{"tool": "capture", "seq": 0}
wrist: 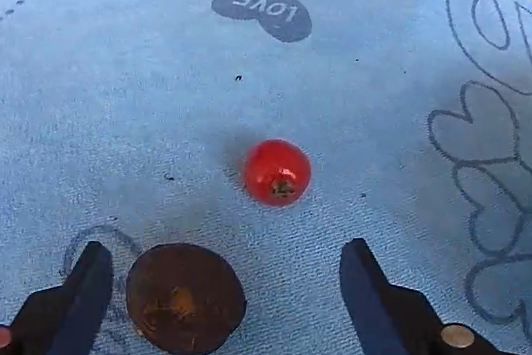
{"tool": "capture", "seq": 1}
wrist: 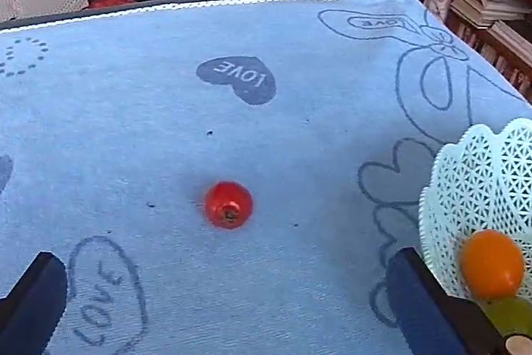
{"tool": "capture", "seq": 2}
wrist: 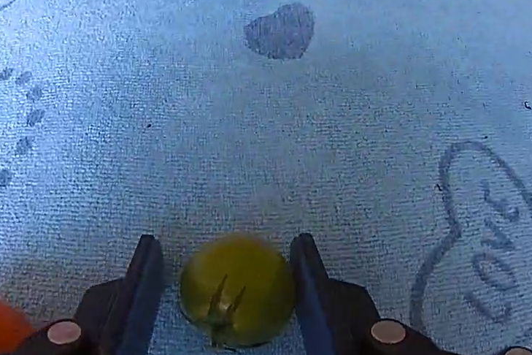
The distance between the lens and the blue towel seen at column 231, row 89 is 6.7 inches.
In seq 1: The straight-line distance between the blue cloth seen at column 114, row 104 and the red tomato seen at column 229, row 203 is 5.8 inches.
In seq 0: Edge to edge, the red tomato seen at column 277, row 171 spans 1.1 inches.
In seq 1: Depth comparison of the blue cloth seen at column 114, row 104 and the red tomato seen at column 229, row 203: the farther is the blue cloth.
